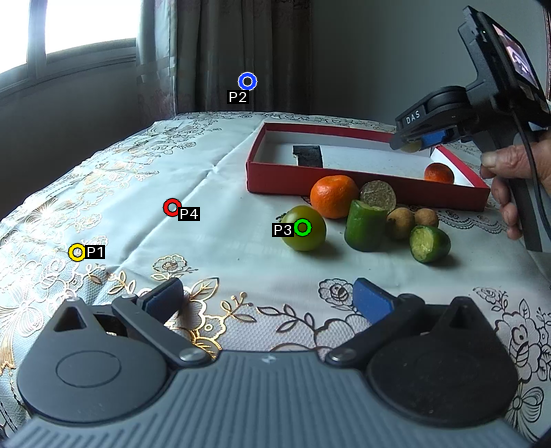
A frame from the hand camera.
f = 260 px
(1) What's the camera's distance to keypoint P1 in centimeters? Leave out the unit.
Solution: 18.0
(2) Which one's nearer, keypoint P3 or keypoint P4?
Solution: keypoint P3
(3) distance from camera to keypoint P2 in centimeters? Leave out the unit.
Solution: 89.6
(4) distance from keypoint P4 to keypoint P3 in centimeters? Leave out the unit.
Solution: 14.0
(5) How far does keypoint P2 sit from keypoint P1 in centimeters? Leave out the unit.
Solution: 91.5
